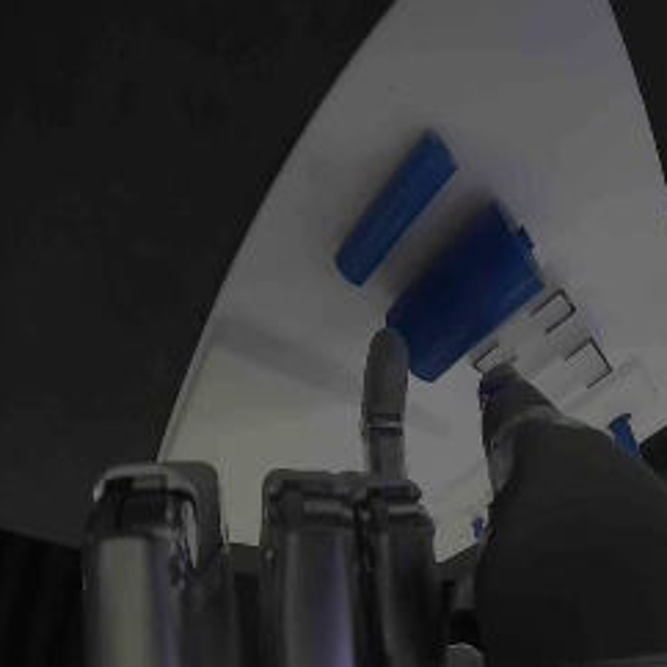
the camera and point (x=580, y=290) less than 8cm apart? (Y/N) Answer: N
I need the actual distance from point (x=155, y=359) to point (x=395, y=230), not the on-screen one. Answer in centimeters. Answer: Approximately 12.5cm.
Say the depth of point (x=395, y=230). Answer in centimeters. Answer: 12.4cm.
